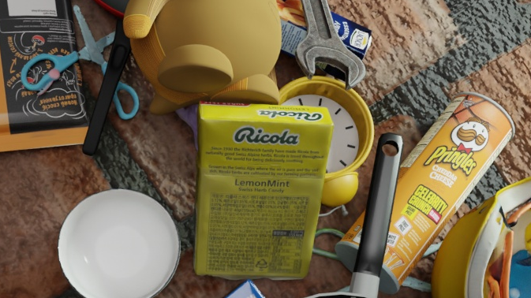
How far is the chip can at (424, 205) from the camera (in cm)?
73.9
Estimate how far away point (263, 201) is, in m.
0.67
